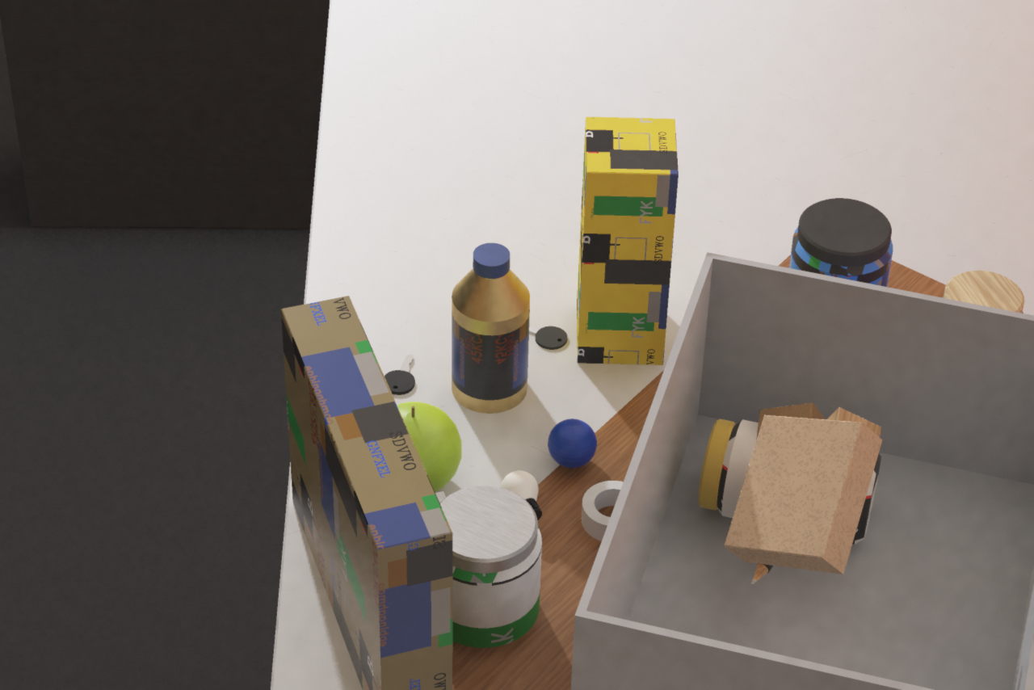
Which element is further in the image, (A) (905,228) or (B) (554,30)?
(B) (554,30)

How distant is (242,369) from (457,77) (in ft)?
2.615

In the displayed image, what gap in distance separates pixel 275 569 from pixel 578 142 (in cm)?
75.4

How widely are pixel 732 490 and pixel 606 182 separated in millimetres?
266

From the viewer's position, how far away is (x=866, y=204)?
77.31 inches

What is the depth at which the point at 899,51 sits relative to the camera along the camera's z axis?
2.361 meters

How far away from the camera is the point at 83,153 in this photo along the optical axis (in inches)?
122.78

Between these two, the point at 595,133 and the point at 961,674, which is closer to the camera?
the point at 961,674

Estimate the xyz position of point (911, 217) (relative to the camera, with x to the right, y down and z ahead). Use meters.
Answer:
(0.363, -0.117, 2.157)

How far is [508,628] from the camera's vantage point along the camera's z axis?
1737 millimetres

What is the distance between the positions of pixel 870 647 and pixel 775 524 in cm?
14.5

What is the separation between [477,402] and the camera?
1.941m

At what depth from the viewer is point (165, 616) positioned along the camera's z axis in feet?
8.768

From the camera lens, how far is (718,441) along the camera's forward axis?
1816 mm

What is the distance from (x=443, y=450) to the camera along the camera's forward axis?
6.014ft

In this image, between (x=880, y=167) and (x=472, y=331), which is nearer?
(x=472, y=331)

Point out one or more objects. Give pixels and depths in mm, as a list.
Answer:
- jar (493, 565): 1692 mm
- box (626, 239): 1906 mm

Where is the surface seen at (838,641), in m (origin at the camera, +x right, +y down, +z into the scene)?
(0.241, 0.223, 1.760)
